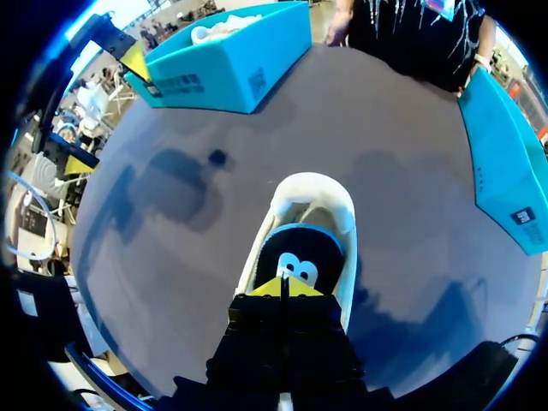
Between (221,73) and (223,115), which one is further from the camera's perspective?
(223,115)

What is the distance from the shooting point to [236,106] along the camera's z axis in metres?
0.25

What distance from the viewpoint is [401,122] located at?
224mm

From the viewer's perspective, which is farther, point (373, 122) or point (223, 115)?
point (223, 115)

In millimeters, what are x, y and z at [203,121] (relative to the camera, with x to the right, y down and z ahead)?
(-150, -163, 275)

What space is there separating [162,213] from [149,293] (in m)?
0.13

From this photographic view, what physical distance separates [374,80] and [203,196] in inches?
14.76

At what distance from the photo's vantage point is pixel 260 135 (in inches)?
9.67

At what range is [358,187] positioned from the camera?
20.7cm

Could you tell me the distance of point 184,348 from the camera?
0.18 meters

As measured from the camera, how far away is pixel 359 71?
0.27 meters

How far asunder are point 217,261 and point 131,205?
231mm

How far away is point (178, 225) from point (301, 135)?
0.22 m

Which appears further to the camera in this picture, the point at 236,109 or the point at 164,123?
the point at 164,123

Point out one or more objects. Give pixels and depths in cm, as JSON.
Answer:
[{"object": "dark insole", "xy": [300, 247], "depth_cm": 11.2}]

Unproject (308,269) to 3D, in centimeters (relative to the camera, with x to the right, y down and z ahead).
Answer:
(1.5, 3.9, 11.5)

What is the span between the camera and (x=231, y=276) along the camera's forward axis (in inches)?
7.81

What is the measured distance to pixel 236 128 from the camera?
25.6 cm
